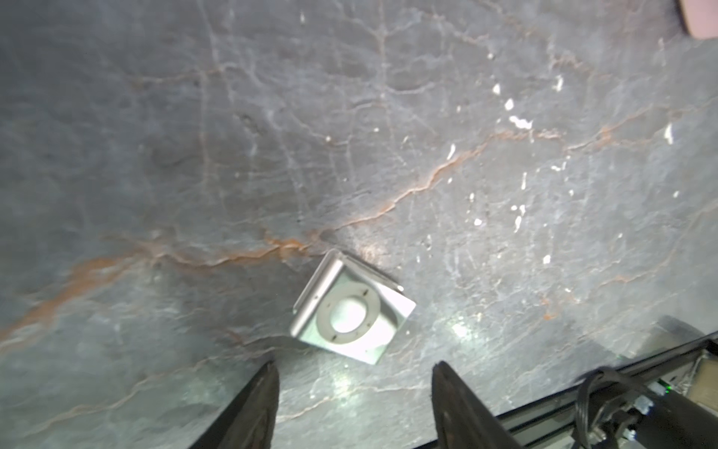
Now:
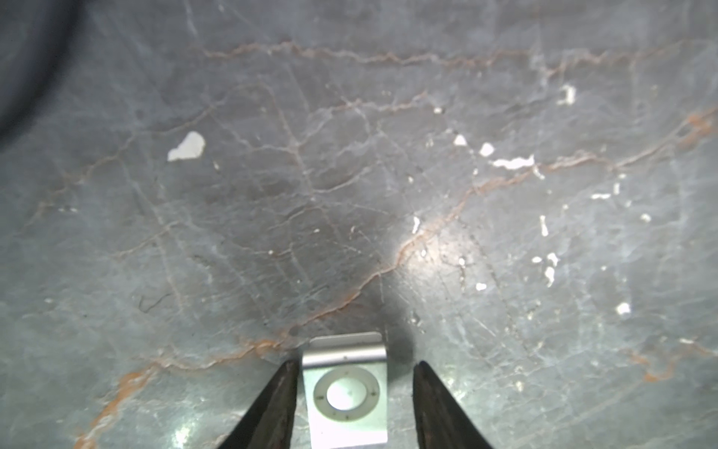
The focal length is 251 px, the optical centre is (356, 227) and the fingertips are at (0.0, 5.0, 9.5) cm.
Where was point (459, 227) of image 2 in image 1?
[478, 164]
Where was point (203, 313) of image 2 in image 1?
[232, 192]
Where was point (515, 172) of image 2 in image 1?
[519, 130]
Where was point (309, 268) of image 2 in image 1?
[359, 168]
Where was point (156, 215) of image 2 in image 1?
[212, 46]
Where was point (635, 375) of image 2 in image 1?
[540, 313]
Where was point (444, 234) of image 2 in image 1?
[467, 167]
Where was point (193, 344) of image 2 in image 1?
[206, 231]
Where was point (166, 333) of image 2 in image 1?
[173, 208]
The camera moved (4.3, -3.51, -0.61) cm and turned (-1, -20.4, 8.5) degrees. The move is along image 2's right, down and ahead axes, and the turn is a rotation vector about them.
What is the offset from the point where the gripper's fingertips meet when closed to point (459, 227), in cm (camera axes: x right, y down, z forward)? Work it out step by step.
Match in image 1: (478, 164)
Lens distortion: small
Without the rotation = (478, 164) rotated by (1, 20.4, -8.5) degrees = (603, 110)
Disparity in x = 603 − 459 = 144 px
Pixels from centre = 603 − 356 = 247 px
Depth = (focal length × move right − pixels from centre × move ahead) / disparity = (251 × 4.3 − 247 × (-0.61)) / 144 = (1079.3 − (-150.67)) / 144 = 1229.97 / 144 = 8.5 cm
Right of the camera = (x − centre x) × depth / focal length = (459 − 356) × 8.5 / 251 = 3.5 cm
Down from the camera = (y − centre y) × depth / focal length = (227 − 227) × 8.5 / 251 = 0.0 cm
From the fingertips = (right, down, depth) − fingertips = (3.5, 0.0, 8.5) − (0.0, 5.0, 9.5) = (3.5, -5.0, -1.0) cm
If I closed now, would that point be between the fingertips? no
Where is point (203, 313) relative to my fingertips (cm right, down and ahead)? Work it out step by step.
Match in image 1: (232, 192)
Lens distortion: small
Without the rotation = (232, 192) rotated by (1, 20.4, -8.5) degrees = (326, 202)
Disparity in x = 326 − 203 = 123 px
Pixels from centre = 326 − 356 = -30 px
Depth = (focal length × move right − pixels from centre × move ahead) / disparity = (251 × 4.3 − (-30) × (-0.61)) / 123 = (1079.3 − 18.3) / 123 = 1061 / 123 = 8.6 cm
Right of the camera ≈ -5.2 cm
Down from the camera ≈ 2.8 cm
From the fingertips = (right, down, depth) − fingertips = (-5.2, 2.8, 8.6) − (0.0, 5.0, 9.5) = (-5.2, -2.2, -0.9) cm
If I closed now, would that point be between the fingertips? no
